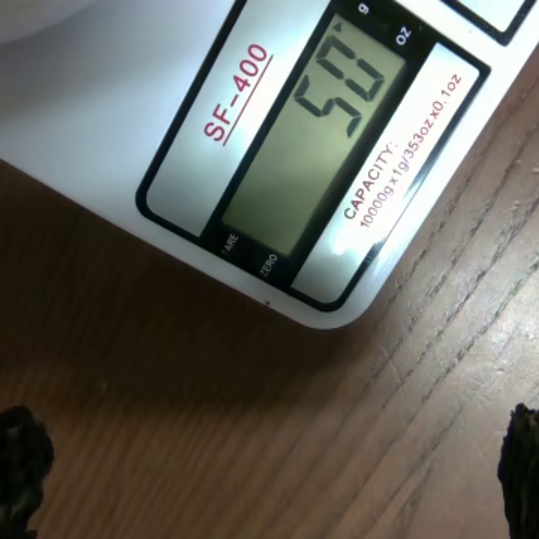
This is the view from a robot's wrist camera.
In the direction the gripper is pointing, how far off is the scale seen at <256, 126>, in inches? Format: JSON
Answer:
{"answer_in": 1.7}
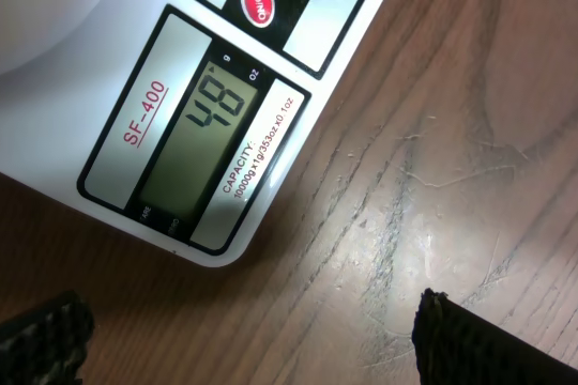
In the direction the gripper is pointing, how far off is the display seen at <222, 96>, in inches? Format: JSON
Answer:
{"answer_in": 2.1}
